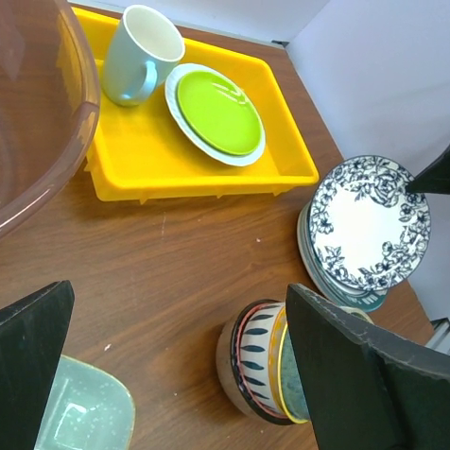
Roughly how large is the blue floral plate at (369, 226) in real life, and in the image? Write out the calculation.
True span ≈ 21.7 cm
Opposite edges: (369, 156), (369, 289)
Span in pixels = 289 − 156 = 133 px
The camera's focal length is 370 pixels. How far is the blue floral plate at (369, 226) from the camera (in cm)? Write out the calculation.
Distance from the camera = focal length × true span / span in pixels = 370 × 21.7 / 133 = 60.4 cm
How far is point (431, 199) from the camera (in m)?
0.751
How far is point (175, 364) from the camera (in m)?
0.397
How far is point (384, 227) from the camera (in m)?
0.612
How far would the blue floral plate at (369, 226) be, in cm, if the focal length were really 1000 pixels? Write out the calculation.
Distance from the camera = focal length × true span / span in pixels = 1000 × 21.7 / 133 = 163.2 cm
